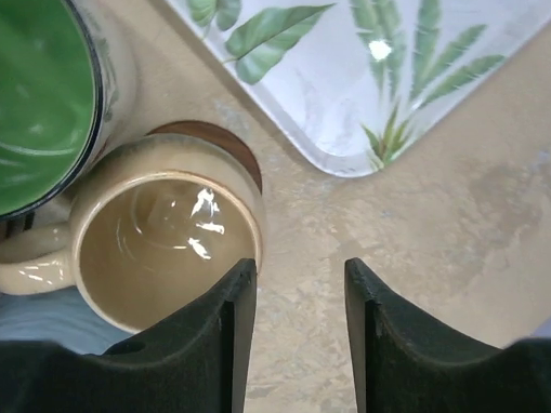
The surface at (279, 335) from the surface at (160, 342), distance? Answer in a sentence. Measured point to point, the surface at (279, 335) and the surface at (160, 342) are 0.275 m apart.
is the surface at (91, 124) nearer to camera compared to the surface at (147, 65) Yes.
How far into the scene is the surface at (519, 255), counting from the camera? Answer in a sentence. The camera sees the surface at (519, 255) at a depth of 0.362 m.
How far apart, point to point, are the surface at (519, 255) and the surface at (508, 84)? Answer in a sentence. Measured in 3D, the distance from the surface at (519, 255) to the surface at (508, 84) is 0.152 m.
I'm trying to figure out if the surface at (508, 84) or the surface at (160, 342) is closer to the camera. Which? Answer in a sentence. Of the surface at (508, 84) and the surface at (160, 342), the lower depth value goes to the surface at (160, 342).
